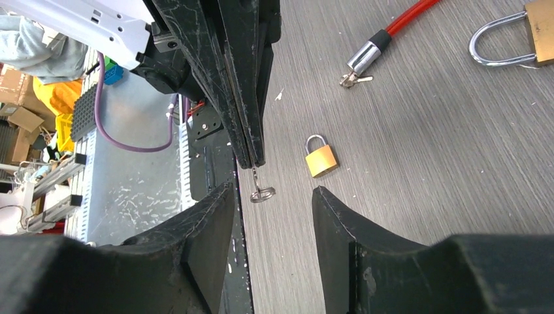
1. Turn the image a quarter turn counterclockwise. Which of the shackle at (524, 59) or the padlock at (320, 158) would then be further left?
the shackle
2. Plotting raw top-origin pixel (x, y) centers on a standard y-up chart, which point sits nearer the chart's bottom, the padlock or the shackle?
the shackle
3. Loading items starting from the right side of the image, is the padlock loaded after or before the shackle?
after
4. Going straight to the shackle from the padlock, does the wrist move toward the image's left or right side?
right
